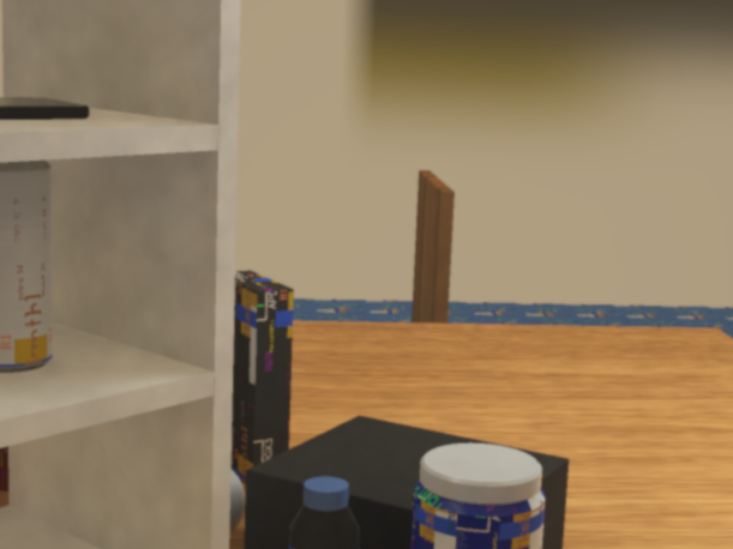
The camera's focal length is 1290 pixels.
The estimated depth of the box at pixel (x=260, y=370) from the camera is 111.2 cm.
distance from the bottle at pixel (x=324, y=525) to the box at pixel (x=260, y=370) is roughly 28.2 cm
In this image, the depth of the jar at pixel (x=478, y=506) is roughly 77.5 cm.
